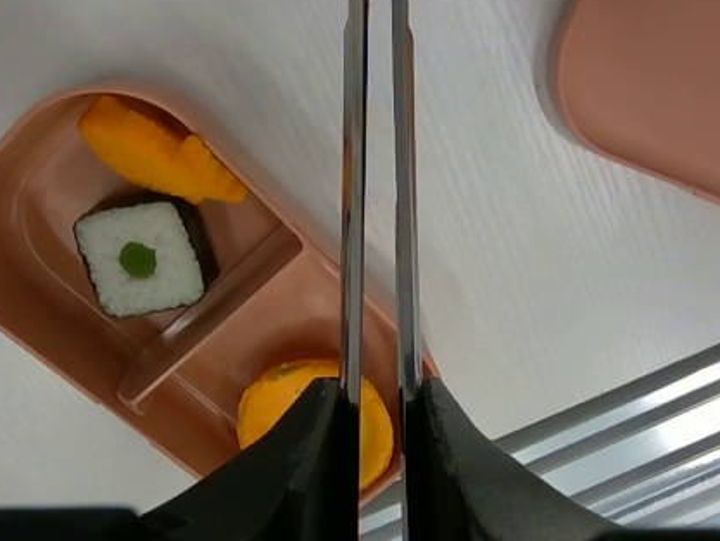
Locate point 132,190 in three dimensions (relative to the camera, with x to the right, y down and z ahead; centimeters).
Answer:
(-8.8, -3.0, 26.2)

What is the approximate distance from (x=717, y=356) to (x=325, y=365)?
0.622 ft

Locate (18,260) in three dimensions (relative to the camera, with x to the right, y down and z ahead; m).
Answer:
(-0.132, -0.004, 0.262)

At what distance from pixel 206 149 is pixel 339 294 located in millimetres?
88

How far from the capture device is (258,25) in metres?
0.250

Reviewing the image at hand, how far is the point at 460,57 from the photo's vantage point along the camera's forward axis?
0.848 ft

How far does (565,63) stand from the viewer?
10.02 inches

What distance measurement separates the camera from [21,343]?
0.784 feet

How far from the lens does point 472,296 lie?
294 millimetres

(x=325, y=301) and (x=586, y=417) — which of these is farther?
(x=586, y=417)

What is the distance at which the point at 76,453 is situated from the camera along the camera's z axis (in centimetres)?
30.6

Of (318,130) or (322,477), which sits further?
(318,130)

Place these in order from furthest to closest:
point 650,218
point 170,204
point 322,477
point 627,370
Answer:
point 627,370 → point 650,218 → point 170,204 → point 322,477

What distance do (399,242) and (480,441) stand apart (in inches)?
7.06

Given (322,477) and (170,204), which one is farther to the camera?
(170,204)

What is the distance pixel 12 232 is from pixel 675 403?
11.96 inches

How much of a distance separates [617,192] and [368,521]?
0.640ft

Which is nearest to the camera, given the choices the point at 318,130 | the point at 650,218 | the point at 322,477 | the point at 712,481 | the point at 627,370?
the point at 322,477

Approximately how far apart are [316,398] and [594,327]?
0.208 m

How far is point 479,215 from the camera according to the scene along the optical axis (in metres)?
0.281

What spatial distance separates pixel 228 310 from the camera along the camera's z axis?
261 millimetres

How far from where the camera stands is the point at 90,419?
0.984 ft

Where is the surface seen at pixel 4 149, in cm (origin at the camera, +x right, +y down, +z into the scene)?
(-11.4, -3.9, 22.0)
